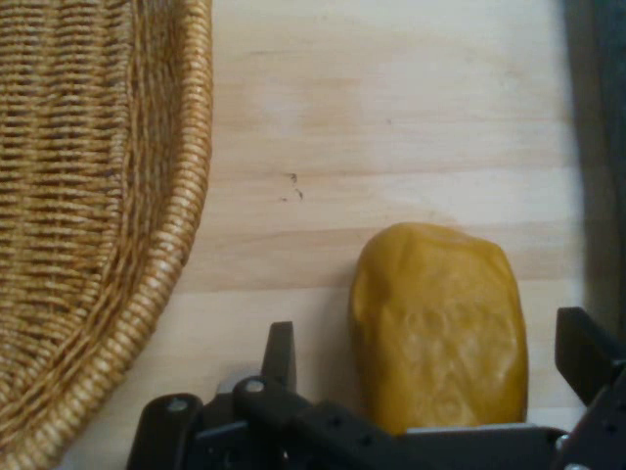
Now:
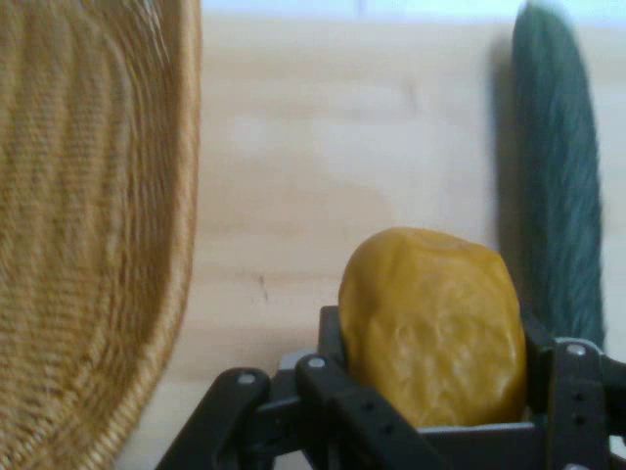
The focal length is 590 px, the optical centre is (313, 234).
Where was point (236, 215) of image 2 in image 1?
[260, 106]
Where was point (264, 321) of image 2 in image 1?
[299, 225]
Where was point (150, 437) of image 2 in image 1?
[173, 357]
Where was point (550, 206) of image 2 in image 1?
out of view
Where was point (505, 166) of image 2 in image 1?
[578, 37]
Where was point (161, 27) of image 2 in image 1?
out of view
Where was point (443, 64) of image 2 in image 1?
out of view
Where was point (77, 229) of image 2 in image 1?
[76, 126]
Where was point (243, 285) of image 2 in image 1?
[272, 185]
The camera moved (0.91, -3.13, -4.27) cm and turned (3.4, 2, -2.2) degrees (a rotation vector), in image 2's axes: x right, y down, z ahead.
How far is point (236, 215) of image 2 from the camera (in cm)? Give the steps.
Same point in image 1: (260, 106)
Lens distortion: small
Corrected for the turn = (260, 106) rotated by (-3.4, -2, 2.2) degrees = (244, 140)
Parallax in y = 140 - 215 = -75 px
Pixels from centre = 140 - 234 = -94 px
Depth = (focal length · move down - pixels from centre · move ahead) / parallax = (590 · (-3.13) - (-94) · (-4.27)) / (-75) = (-1846.7 - 401.38) / (-75) = -2248.08 / (-75) = 30.0 cm
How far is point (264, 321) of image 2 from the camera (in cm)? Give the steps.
Same point in image 1: (299, 225)
Lens distortion: small
Corrected for the turn = (299, 225) rotated by (-3.4, -2, 2.2) degrees = (278, 259)
Parallax in y = 259 - 321 = -62 px
Pixels from centre = 259 - 234 = 25 px
Depth = (focal length · move down - pixels from centre · move ahead) / parallax = (590 · (-3.13) - 25 · (-4.27)) / (-62) = (-1846.7 - (-106.75)) / (-62) = -1739.95 / (-62) = 28.1 cm
